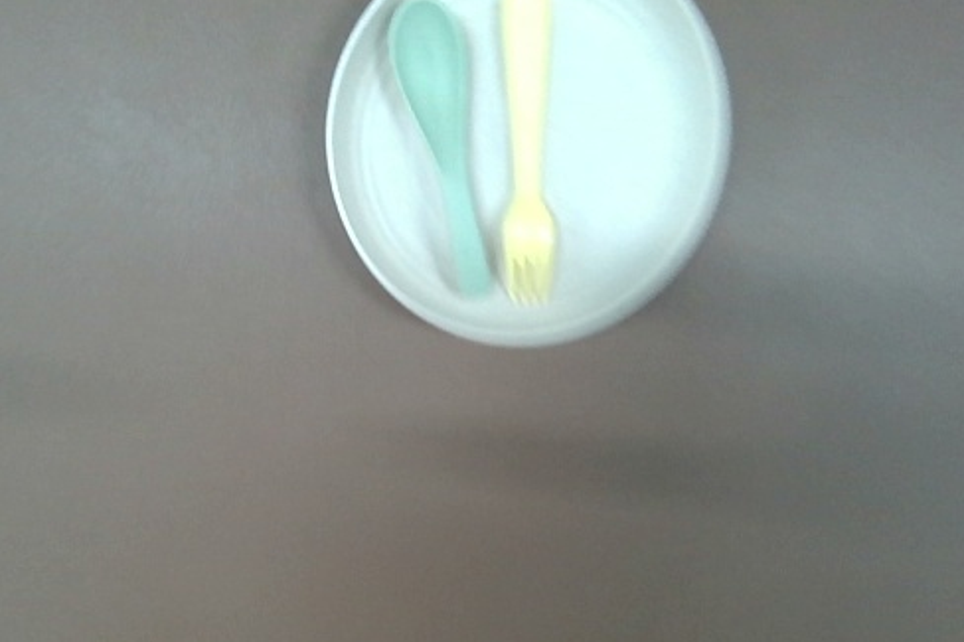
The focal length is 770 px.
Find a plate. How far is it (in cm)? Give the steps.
Pixel: (639, 89)
Opposite edges: (326, 150), (727, 150)
Size in pixels = 727 − 326 = 401 px
Real size ≈ 20.9 cm
Distance = focal length × real size ÷ size in pixels = 770 × 20.9 ÷ 401 = 40.1 cm
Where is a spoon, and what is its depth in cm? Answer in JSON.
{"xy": [427, 40], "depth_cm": 37.7}
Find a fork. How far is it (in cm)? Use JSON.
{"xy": [528, 230], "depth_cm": 40.7}
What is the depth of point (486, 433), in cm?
44.5
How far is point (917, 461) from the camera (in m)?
0.446
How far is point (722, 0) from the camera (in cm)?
38.7
